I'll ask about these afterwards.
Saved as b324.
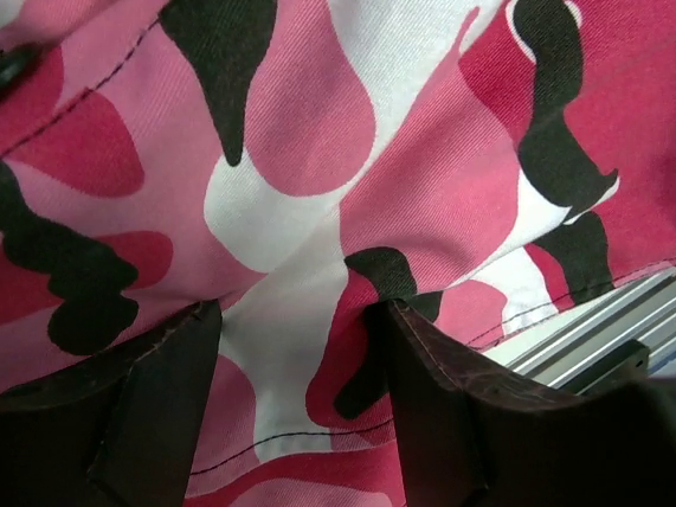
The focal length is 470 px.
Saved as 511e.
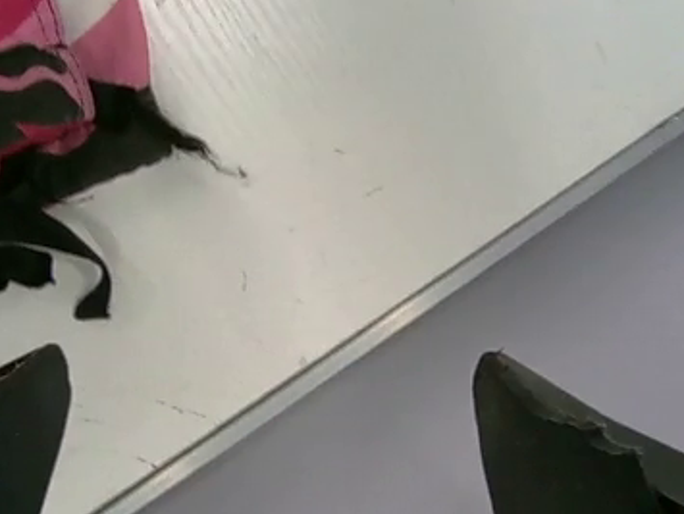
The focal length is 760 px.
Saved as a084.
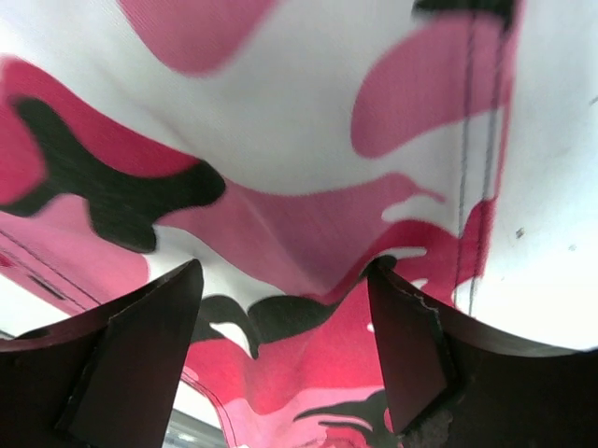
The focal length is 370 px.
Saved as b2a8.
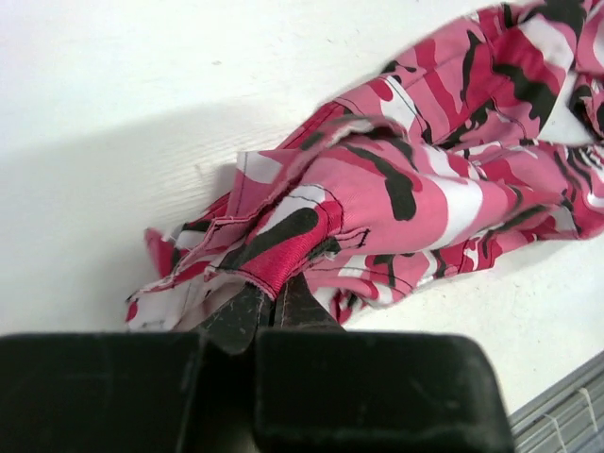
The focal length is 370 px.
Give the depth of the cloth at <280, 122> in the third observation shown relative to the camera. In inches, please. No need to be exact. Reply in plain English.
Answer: Somewhere near 4 in.
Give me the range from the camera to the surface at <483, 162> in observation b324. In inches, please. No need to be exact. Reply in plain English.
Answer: Maybe 5 in.
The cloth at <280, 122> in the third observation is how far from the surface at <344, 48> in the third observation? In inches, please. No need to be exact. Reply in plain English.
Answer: Around 1 in, point to point.
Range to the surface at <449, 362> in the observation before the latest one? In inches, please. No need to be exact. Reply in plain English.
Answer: 3 in, roughly.
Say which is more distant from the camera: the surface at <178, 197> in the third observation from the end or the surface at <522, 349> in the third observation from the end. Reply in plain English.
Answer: I'd go with the surface at <522, 349> in the third observation from the end.
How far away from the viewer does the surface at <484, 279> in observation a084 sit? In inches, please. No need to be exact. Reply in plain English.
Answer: The camera is 6 in from the surface at <484, 279> in observation a084.
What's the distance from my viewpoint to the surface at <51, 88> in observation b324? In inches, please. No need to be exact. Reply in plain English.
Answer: The depth is 3 in.
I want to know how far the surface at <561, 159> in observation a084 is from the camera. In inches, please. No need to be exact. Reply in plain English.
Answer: I'd estimate 4 in.
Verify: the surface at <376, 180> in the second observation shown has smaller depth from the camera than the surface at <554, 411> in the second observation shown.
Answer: No
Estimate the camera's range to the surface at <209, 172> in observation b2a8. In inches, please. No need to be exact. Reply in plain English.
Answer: I'd say 13 in.
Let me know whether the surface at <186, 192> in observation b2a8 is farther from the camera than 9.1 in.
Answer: Yes
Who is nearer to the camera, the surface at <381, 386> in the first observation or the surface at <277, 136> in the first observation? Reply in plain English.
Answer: The surface at <277, 136> in the first observation.
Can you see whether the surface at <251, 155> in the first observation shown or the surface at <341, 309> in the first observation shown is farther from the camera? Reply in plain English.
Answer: The surface at <341, 309> in the first observation shown is further away.
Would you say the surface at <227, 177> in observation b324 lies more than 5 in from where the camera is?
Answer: No
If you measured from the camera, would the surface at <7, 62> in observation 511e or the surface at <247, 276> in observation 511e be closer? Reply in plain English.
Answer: It looks like the surface at <7, 62> in observation 511e is nearer.
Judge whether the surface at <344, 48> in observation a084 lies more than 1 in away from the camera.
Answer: Yes
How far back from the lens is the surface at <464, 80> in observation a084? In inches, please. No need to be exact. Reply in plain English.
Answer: About 3 in from the camera.
